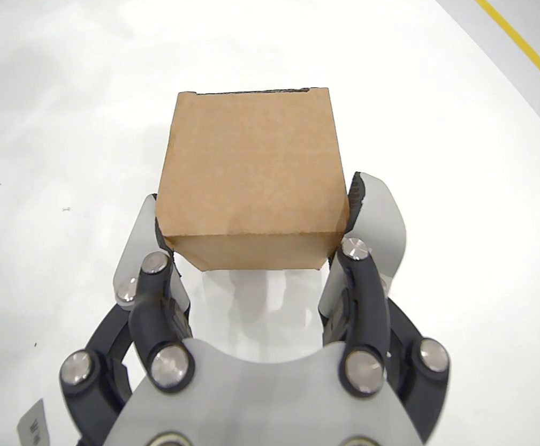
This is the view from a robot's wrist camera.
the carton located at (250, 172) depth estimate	10.9 cm
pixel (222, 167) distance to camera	11.0 cm
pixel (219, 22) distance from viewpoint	26.8 cm
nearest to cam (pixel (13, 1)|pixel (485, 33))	pixel (13, 1)
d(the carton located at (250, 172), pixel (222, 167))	1.3 cm
